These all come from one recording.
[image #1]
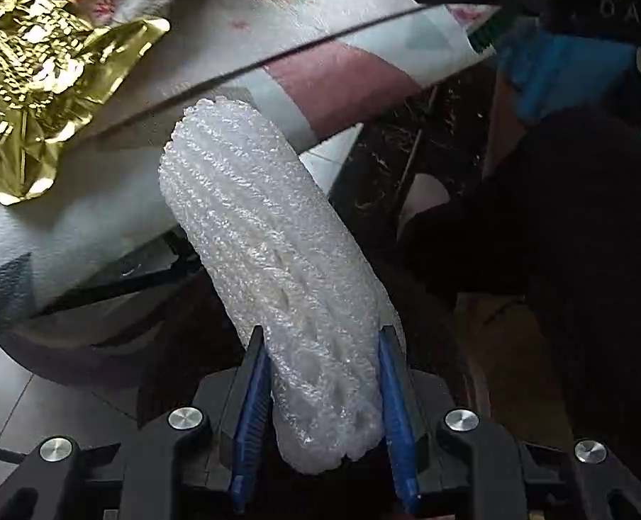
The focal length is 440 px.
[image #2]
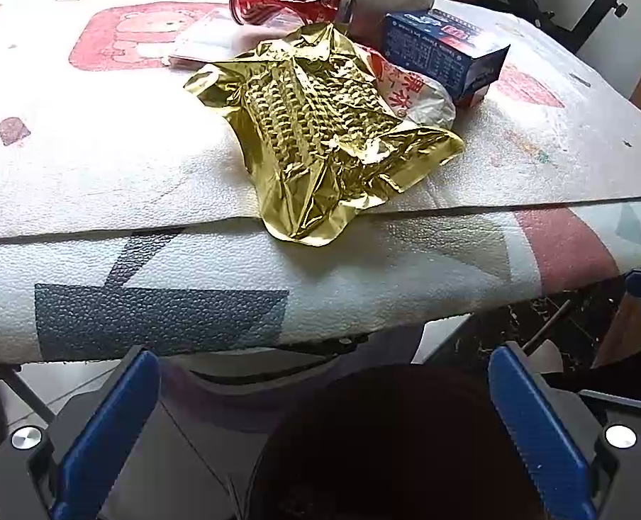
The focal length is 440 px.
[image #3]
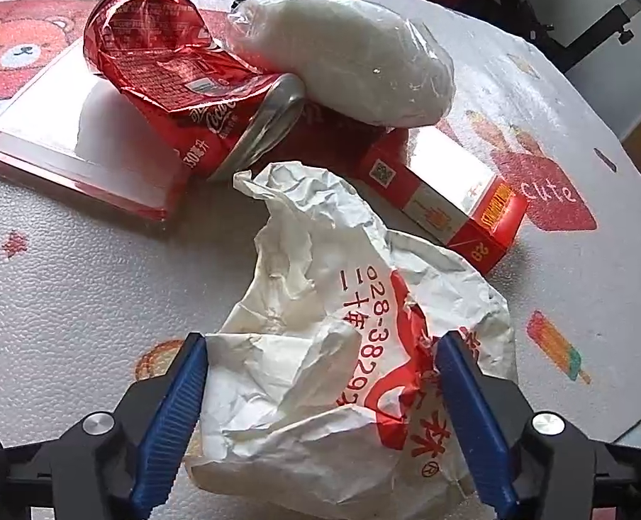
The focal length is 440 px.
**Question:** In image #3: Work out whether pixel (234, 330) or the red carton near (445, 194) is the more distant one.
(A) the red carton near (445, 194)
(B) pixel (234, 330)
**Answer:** A

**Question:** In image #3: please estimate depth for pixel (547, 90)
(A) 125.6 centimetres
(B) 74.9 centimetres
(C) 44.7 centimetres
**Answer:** C

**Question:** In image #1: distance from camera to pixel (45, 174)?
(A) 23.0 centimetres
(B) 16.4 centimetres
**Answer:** B

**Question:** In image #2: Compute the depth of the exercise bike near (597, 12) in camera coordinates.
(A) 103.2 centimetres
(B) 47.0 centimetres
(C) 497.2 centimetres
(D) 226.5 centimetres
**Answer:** A

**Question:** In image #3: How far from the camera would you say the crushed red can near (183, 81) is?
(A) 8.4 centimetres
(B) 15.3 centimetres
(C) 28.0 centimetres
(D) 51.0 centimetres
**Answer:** B

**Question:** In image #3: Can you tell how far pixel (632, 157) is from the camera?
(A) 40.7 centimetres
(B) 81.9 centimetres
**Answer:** B

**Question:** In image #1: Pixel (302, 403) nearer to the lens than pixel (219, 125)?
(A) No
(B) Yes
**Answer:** B

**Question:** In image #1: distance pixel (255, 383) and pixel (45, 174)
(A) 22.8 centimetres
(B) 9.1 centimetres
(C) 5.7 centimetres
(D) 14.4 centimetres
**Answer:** D

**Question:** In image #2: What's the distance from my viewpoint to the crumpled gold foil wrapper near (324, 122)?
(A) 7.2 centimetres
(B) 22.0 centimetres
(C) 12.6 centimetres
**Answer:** B

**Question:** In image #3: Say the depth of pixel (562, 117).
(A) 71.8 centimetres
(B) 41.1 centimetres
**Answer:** B

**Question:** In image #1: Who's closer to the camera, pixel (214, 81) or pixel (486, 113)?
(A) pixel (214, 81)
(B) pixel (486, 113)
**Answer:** A

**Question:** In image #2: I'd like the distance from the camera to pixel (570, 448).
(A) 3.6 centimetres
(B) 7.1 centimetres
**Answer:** B

